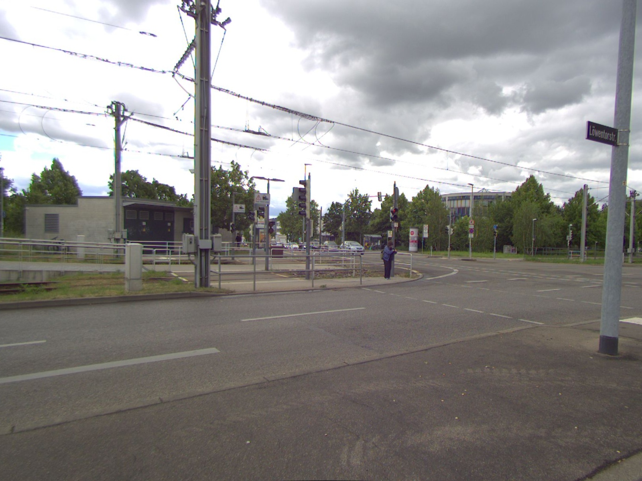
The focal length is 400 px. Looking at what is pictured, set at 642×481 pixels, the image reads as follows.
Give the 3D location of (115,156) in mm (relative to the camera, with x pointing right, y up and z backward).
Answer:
(-11340, 4434, -22067)

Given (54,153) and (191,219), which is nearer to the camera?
(191,219)

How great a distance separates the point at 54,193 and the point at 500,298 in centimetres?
4447

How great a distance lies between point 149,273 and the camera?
48.7 feet

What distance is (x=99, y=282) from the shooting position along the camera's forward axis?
1159 centimetres

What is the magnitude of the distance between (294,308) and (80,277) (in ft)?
28.5

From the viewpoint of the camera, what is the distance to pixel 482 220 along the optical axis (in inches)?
2170

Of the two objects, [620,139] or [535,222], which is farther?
[535,222]

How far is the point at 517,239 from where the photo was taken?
55317mm

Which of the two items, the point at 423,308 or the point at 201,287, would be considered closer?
the point at 423,308

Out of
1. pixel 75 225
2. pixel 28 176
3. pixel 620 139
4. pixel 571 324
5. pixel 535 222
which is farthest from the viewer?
pixel 535 222

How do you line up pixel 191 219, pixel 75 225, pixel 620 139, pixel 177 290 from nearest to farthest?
pixel 620 139
pixel 177 290
pixel 191 219
pixel 75 225

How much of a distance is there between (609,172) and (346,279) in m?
9.71

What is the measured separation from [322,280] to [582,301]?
758cm

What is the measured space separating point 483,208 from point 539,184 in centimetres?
1671

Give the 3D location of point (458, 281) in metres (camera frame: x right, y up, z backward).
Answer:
(5.12, -1.48, -14.57)

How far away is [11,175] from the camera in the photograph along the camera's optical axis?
26289mm

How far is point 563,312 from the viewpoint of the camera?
8350 mm

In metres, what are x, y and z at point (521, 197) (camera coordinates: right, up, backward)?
(28.29, 5.83, -55.29)

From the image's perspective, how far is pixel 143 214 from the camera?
28946mm

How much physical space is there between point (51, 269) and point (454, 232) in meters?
64.3

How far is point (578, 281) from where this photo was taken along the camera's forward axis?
15555 mm

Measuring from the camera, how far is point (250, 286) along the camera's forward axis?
1143 centimetres
